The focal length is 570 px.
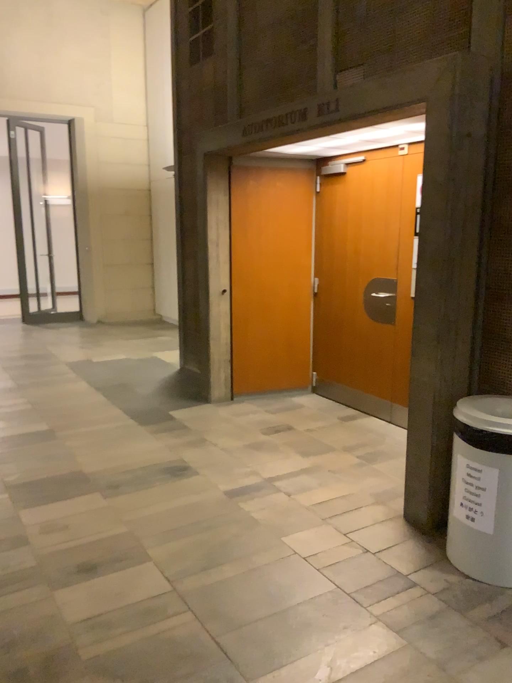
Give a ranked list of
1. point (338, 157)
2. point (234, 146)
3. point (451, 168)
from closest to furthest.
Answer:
point (451, 168)
point (234, 146)
point (338, 157)

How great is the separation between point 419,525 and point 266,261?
2737 millimetres

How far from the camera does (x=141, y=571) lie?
252cm

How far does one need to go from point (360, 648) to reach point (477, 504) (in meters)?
0.79

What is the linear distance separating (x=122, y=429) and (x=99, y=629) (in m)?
2.20

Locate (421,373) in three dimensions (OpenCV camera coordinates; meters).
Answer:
(0.82, 0.20, 2.82)

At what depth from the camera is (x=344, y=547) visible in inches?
107

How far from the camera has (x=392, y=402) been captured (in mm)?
4457

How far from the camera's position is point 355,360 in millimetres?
4848

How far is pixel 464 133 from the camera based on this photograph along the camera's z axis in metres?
2.64

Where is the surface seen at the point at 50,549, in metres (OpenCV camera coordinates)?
(-0.96, 1.01, 2.68)

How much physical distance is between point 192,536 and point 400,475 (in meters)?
1.41

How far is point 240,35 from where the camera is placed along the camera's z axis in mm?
4668

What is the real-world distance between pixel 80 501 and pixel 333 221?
121 inches

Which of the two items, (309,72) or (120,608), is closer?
(120,608)

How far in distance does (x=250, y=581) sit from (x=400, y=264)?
8.75 ft

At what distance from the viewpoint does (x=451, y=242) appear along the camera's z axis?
272 centimetres

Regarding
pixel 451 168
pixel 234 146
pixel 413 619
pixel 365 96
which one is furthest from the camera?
pixel 234 146

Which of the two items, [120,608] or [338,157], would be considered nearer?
[120,608]

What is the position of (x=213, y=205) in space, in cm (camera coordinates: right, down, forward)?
(-35, -107, 475)

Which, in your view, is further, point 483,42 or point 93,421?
point 93,421

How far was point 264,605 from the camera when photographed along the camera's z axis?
229 cm

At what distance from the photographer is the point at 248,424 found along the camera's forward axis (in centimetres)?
445
